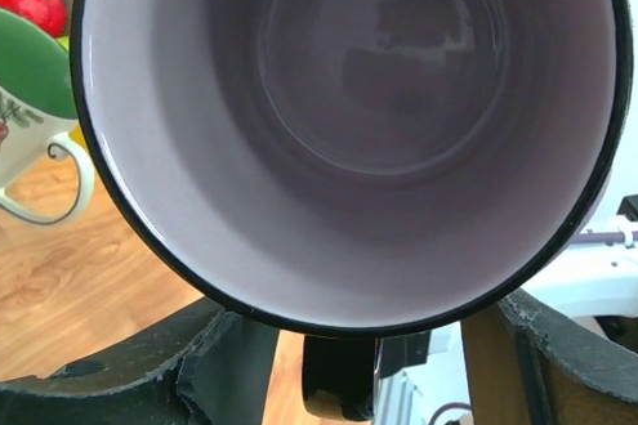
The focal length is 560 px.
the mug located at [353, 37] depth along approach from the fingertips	0.030 metres
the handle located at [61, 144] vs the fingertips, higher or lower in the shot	higher
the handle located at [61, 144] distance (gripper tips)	0.334 metres
